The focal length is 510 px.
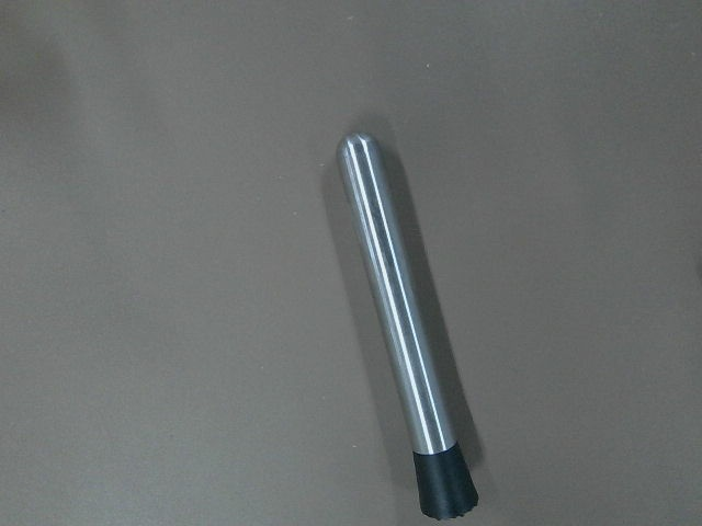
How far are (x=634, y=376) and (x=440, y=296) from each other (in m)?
0.125

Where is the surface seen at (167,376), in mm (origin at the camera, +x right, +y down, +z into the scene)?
(-102, 61, 282)

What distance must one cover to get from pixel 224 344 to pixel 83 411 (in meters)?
0.085

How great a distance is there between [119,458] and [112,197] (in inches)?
5.68

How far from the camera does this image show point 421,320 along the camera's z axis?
0.274 meters

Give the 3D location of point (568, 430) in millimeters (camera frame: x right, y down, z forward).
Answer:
(127, 96, 298)

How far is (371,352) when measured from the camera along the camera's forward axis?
28.8 cm

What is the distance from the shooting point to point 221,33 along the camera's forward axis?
0.274 m

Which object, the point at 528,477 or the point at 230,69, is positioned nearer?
the point at 230,69

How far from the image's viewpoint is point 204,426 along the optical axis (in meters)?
0.285

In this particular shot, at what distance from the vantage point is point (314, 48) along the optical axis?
277 mm

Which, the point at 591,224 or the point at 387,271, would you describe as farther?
the point at 591,224

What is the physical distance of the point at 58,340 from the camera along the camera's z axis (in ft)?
0.911

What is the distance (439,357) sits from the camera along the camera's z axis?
0.290 metres

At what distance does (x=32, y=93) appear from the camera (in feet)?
0.886

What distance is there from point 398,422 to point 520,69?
0.210 m

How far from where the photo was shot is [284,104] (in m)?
0.278

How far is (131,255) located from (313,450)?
0.148 meters

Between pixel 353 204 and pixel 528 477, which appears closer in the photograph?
pixel 353 204

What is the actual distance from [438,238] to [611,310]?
0.361 ft

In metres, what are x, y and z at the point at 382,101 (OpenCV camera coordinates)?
(0.017, -0.091, 0.281)
